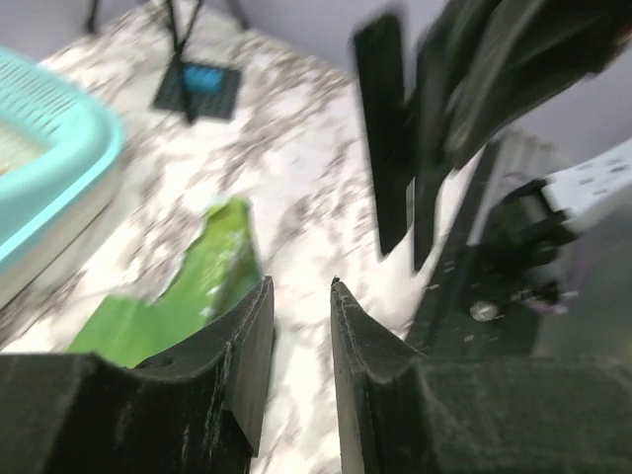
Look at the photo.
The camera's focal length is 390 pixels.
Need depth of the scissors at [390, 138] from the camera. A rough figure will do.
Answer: ~13 centimeters.
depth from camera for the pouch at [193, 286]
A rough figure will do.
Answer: ~27 centimeters.
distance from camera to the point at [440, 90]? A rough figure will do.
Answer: ~13 centimeters.
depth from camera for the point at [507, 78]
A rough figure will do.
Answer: ~13 centimeters.
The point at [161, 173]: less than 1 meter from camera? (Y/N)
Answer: Y.
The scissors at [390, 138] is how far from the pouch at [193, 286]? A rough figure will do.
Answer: ~19 centimeters.
